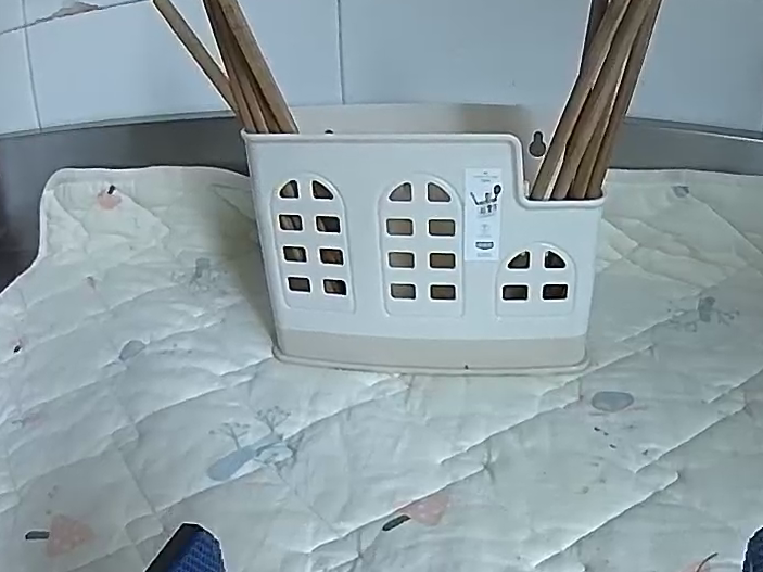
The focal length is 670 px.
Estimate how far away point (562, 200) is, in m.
0.341
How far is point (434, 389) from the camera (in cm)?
37.7
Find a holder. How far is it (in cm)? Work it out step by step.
Location: (421, 246)
Edge pixels: (264, 252), (593, 252)
Apparent span = 593 - 264 = 329 px
Physical span: about 18.4 cm
Depth = focal length * physical span / apparent span = 670 * 18.4 / 329 = 37.5 cm
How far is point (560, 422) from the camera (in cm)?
35.3
